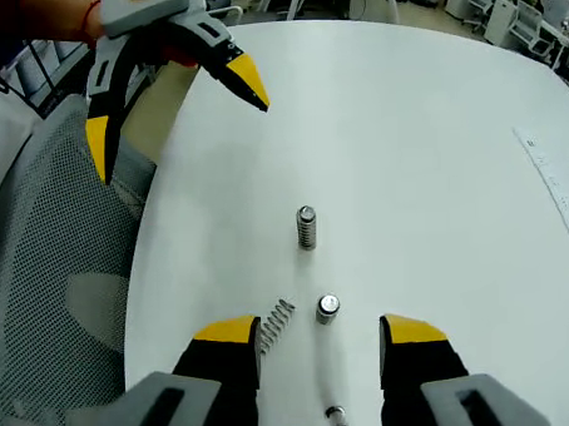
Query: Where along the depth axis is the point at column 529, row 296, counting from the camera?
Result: About 18.7 centimeters.
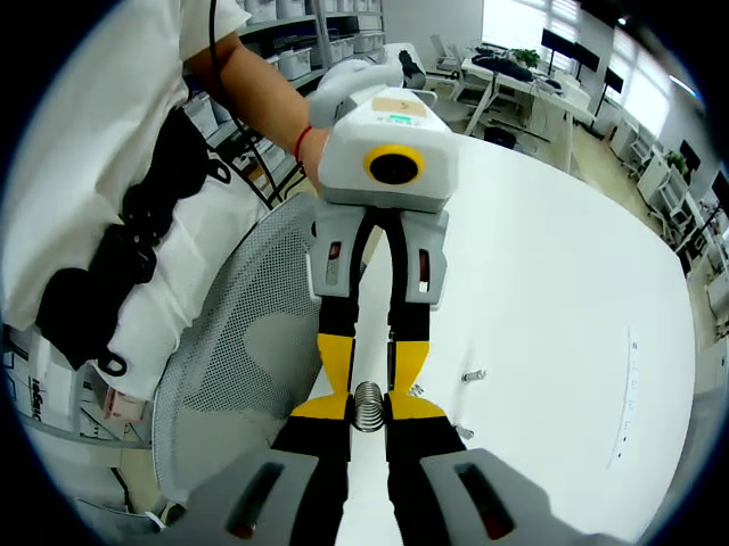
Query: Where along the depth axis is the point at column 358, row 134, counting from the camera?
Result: About 8.8 centimeters.
